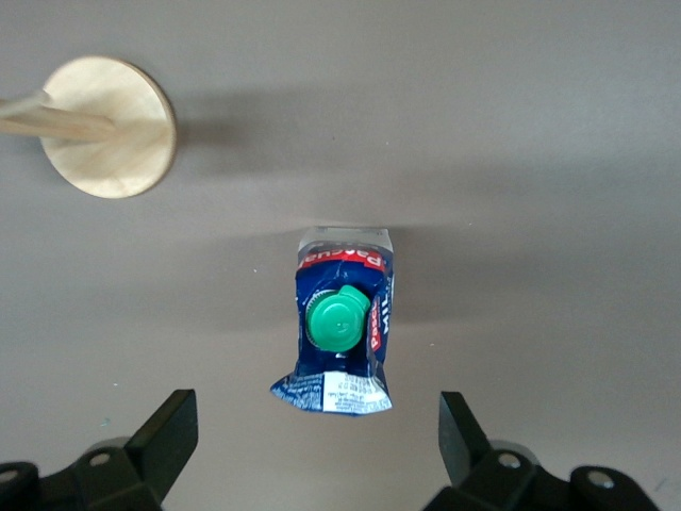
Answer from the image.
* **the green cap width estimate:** 3.0 centimeters
